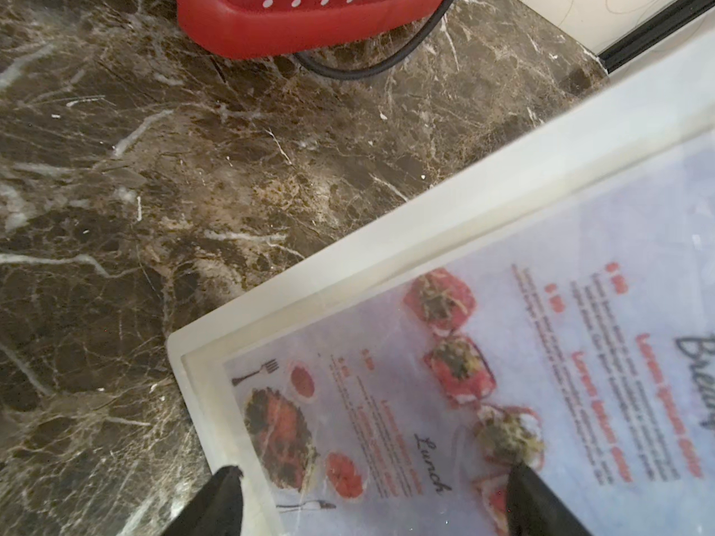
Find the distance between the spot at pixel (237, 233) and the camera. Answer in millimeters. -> Close to 223 millimeters.
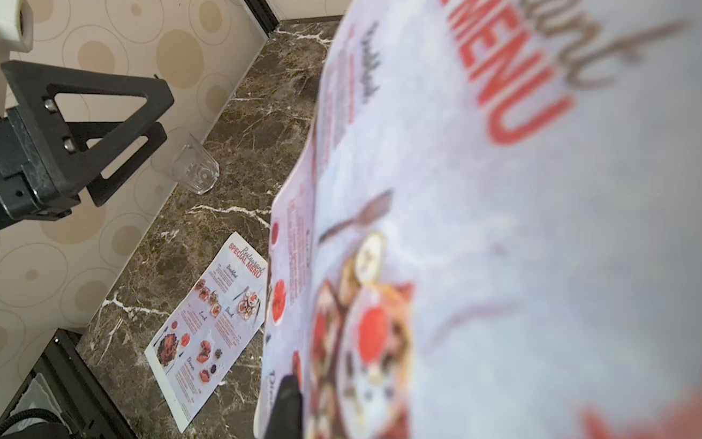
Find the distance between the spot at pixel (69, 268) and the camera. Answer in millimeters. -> Close to 594 millimeters.
